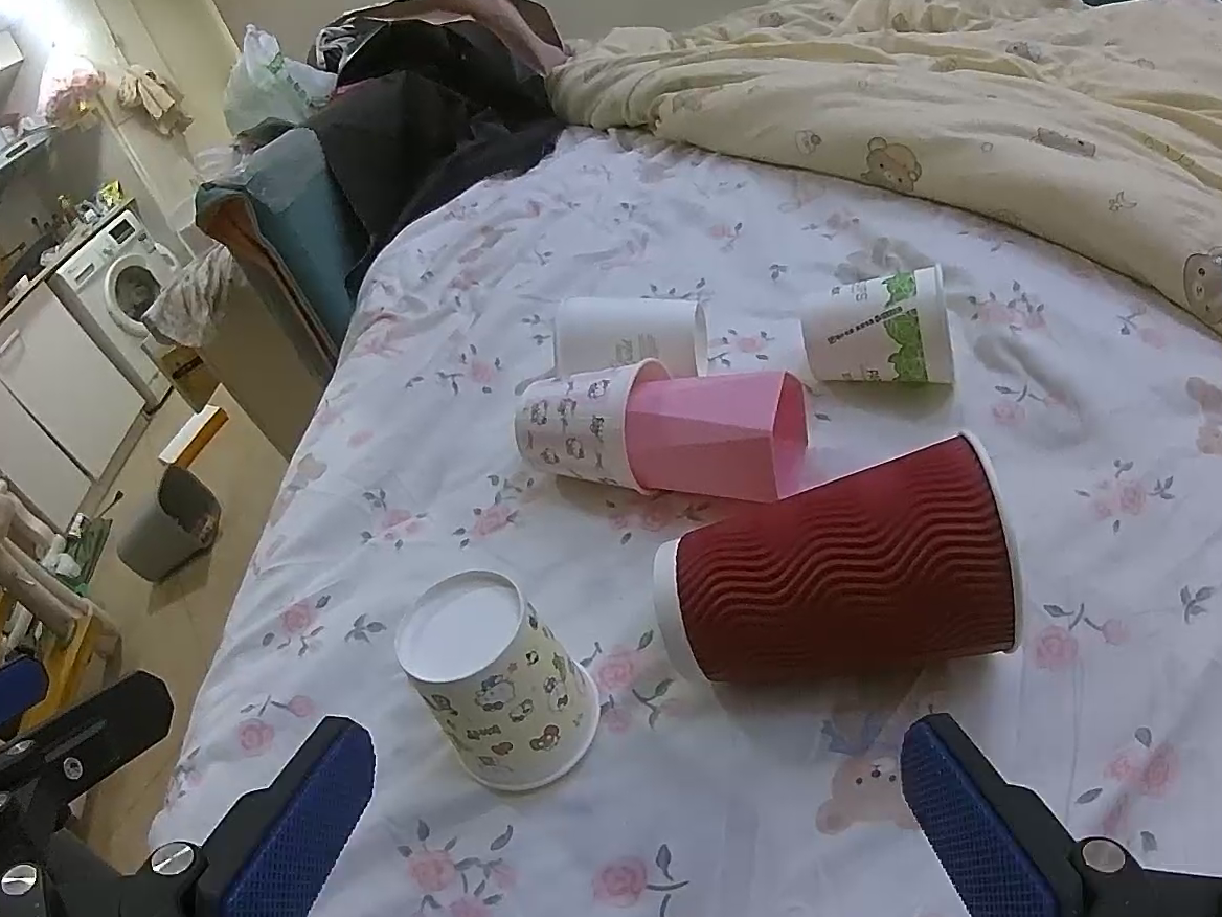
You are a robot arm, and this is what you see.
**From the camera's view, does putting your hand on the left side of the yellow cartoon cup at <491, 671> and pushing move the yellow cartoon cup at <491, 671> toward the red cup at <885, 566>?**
Yes

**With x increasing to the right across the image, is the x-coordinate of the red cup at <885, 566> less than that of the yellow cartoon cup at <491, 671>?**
No

